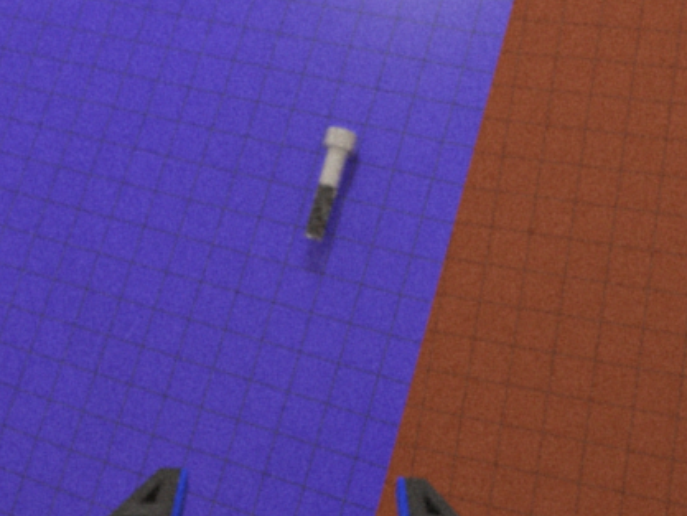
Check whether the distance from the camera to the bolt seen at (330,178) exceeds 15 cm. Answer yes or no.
Yes

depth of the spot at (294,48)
Roughly 27.7 cm.

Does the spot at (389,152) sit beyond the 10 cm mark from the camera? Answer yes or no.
Yes

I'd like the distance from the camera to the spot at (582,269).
Its depth is about 24.7 cm.

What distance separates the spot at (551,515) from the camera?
It's about 23.4 cm away.

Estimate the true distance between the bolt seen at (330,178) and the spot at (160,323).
Best guess: 8.4 cm.

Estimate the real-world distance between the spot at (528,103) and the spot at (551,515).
Around 14.2 cm.

